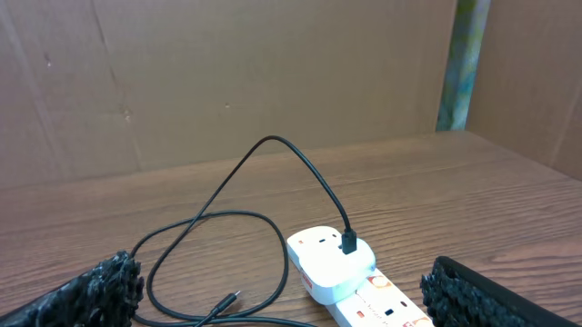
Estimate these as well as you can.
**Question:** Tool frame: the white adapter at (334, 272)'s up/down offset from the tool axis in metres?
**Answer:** 0.127m down

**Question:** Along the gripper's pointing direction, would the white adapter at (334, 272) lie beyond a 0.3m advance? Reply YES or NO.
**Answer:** NO

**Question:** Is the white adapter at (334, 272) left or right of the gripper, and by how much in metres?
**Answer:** 0.040m to the right

